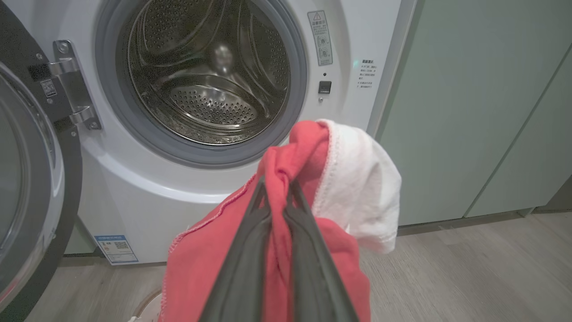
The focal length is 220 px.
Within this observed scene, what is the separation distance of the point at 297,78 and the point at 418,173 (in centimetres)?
39.8

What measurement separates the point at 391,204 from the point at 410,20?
0.37 meters

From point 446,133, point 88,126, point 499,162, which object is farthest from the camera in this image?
point 499,162

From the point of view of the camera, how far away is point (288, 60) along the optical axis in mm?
364

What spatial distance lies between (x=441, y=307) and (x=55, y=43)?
0.94 meters

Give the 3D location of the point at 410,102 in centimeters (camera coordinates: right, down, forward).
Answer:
(24.6, -10.3, 42.8)

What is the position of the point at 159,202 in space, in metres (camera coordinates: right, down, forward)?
(-0.264, 0.100, 0.461)

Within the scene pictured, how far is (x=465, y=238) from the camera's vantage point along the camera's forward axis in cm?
75.0

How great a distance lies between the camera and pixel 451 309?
535 mm

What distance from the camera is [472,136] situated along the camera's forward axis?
0.51 meters

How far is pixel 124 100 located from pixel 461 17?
581mm

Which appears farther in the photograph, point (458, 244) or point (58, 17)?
point (458, 244)

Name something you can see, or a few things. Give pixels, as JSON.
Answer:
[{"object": "clothes", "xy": [312, 197]}]

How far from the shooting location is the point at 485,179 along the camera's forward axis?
0.62 m

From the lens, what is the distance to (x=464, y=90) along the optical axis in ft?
1.43

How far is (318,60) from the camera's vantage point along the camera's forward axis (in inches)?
14.48

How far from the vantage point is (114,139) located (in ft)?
1.27
